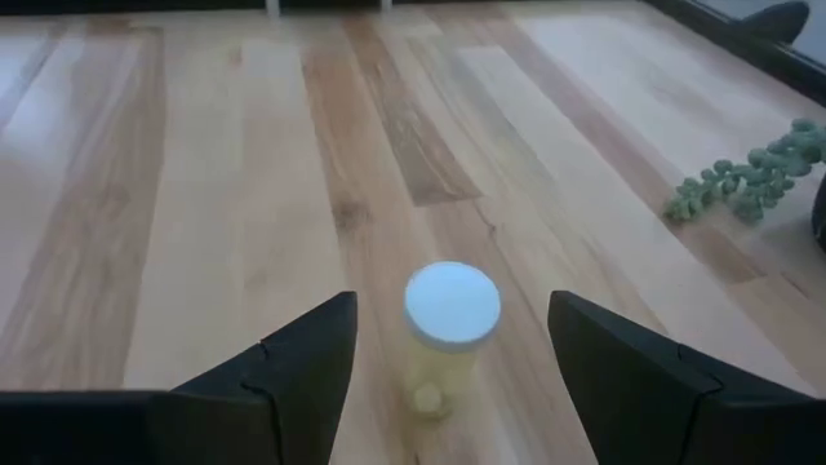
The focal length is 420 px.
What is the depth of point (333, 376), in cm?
8.4
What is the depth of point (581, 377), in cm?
8.9
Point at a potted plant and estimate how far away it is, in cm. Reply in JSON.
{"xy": [753, 185], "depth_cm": 23.1}
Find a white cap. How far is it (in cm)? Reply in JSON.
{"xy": [452, 295], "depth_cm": 11.4}
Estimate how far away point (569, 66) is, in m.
0.355
